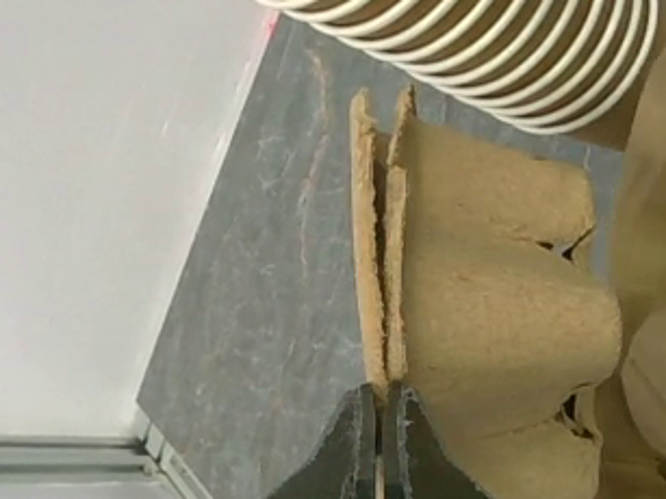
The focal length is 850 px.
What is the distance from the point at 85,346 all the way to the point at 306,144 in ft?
0.893

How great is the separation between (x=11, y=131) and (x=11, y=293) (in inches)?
5.20

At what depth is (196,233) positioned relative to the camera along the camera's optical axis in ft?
2.443

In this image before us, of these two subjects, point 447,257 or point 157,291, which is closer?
point 447,257

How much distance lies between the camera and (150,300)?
2.505ft

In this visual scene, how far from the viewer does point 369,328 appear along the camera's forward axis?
14.6cm

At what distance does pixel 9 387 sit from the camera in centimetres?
72.2

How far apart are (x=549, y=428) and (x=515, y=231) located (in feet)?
0.142

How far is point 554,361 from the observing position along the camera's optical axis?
0.541ft

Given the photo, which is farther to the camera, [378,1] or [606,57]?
[606,57]

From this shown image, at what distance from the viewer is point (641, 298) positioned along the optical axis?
0.232 m

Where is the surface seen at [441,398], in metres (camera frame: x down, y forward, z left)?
(0.027, 0.153, -0.020)

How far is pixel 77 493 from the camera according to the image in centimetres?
73.4

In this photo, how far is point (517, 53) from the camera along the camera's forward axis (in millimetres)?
312

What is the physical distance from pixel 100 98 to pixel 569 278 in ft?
1.833

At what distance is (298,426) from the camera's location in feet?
1.970

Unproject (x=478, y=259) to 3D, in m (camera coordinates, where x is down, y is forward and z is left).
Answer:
(0.002, 0.162, -0.028)

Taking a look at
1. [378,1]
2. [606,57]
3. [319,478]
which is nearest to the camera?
[319,478]

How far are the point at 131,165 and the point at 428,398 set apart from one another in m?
0.589

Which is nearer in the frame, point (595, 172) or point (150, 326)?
point (595, 172)

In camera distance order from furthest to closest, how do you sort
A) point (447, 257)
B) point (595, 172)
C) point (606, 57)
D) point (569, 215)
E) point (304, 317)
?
point (304, 317) > point (595, 172) > point (606, 57) > point (569, 215) > point (447, 257)

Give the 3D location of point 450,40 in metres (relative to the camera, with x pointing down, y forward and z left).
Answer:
(-0.072, 0.296, -0.041)

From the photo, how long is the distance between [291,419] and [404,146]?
0.458 metres
